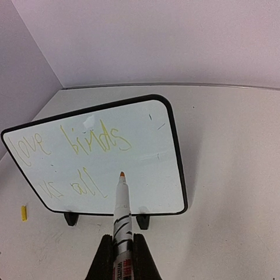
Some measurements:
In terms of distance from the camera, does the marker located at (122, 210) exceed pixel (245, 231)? no
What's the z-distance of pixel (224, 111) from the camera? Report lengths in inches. 18.4in
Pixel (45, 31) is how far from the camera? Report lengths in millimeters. 669mm
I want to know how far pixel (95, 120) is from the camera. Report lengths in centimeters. 25.0cm
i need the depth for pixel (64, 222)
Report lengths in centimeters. 39.3cm
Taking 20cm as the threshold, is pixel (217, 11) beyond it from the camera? yes
